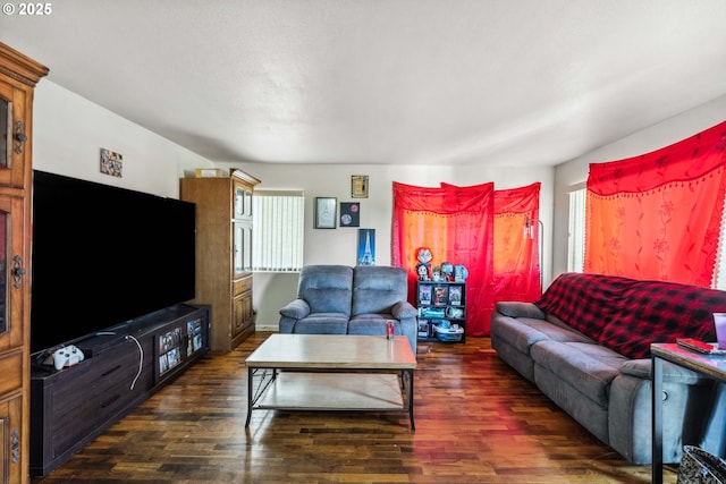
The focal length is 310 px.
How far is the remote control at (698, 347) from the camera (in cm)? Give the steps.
Edge pixels: (676, 339), (714, 352)
True size parallel to the image plane ≈ 19.3 cm
Apparent size = √((714 - 676)² + (352 - 339)²) = 40 px
Depth = focal length · true size / apparent size = 310 · 19.3 / 40 = 149.6 cm
